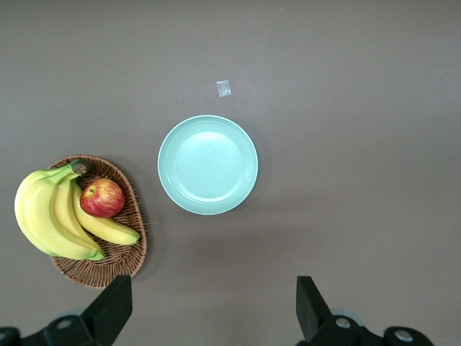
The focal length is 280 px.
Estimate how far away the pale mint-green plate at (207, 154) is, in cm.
55.2
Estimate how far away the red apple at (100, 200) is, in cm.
49.9
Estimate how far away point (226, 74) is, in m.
0.552
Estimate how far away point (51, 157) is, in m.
0.576
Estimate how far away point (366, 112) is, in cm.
55.8
